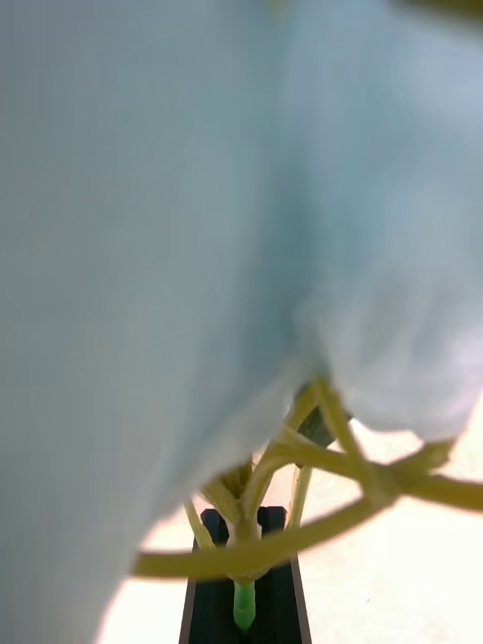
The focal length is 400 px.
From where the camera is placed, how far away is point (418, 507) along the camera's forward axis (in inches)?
5.58

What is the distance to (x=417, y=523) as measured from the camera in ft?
0.467

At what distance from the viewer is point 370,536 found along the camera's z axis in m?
0.147

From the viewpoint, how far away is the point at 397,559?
145 millimetres

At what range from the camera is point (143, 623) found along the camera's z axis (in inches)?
6.80

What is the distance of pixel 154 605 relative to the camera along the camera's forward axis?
0.559ft

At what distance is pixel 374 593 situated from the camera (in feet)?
0.487

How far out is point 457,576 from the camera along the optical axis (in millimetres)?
141

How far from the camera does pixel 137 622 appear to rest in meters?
0.174

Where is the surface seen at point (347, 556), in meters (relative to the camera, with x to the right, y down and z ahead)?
(0.042, 0.089, 0.149)
